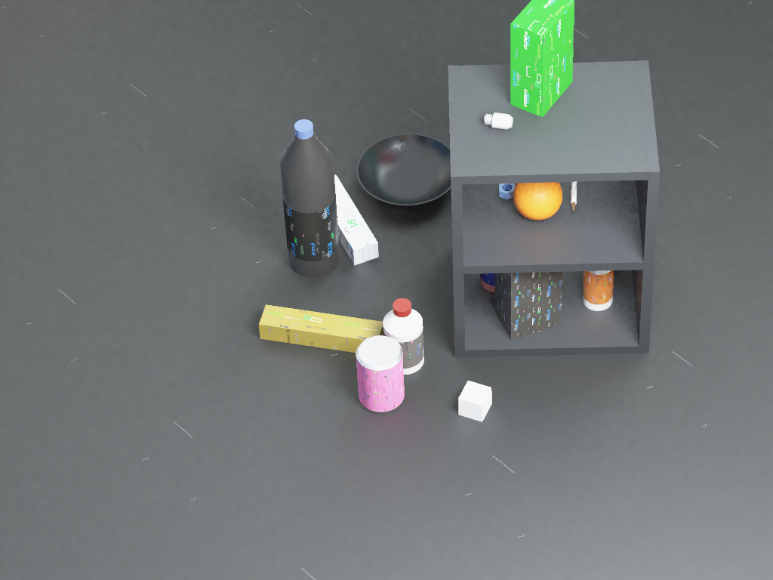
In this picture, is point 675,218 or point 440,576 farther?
point 675,218

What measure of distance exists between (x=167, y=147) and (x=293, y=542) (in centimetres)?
92.0

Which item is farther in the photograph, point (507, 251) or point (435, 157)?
point (435, 157)

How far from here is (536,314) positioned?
4170mm

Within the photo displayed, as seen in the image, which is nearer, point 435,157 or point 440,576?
point 440,576

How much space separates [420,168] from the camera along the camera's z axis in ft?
14.740

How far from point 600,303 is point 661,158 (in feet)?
1.308

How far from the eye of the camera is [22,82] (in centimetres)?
468.8

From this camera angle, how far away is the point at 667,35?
4.716m

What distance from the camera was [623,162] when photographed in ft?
12.793

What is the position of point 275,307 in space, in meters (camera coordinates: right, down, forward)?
(-0.184, 0.029, 4.233)

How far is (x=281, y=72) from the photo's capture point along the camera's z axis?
468.4 centimetres

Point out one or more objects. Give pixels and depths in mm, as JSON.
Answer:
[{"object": "block", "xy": [475, 401], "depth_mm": 4075}, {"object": "box", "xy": [541, 54], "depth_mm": 3881}]

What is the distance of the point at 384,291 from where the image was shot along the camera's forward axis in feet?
14.110

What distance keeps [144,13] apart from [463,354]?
105.6 cm

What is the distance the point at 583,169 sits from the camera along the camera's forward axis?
3892 mm

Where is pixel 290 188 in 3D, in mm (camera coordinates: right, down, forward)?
(-157, -166, 4186)

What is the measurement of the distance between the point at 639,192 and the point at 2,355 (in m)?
1.081
